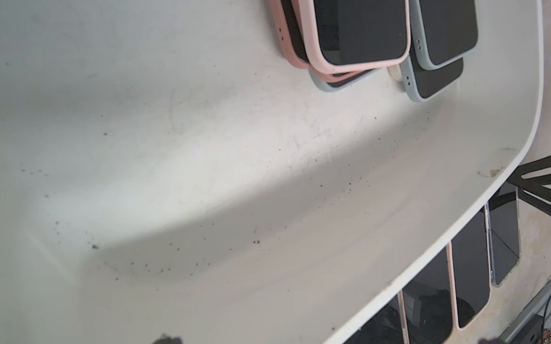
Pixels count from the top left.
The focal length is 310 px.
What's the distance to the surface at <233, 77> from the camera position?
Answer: 183 mm.
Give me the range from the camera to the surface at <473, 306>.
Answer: Looks like 332 mm.
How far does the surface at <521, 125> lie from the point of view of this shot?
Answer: 217 mm.
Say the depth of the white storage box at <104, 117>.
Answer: It's 156 mm away.
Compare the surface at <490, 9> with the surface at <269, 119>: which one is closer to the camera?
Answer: I'd say the surface at <269, 119>.
